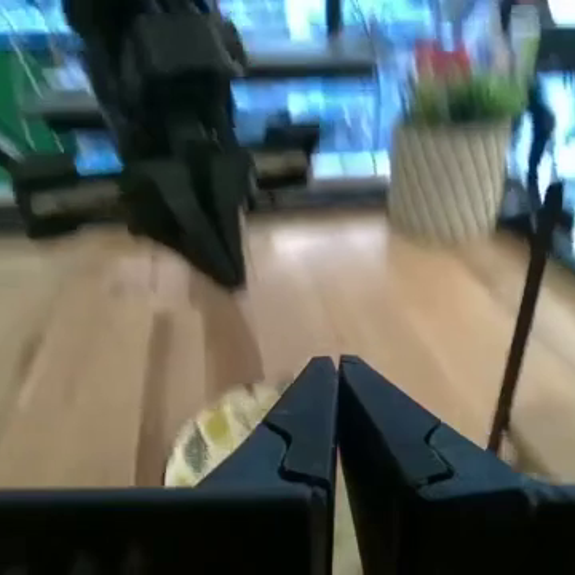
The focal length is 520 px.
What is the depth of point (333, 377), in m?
0.092
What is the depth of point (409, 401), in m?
0.081
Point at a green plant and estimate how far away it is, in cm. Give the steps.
Pixel: (470, 98)
Edge pixels: (408, 101), (526, 95)
Span in the image = √((526 − 408)² + (101 − 95)²) = 118 px
Physical span ≈ 12.4 cm
Distance = focal length × physical span ÷ span in the image = 520 × 12.4 ÷ 118 = 54.6 cm
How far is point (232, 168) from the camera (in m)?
0.298
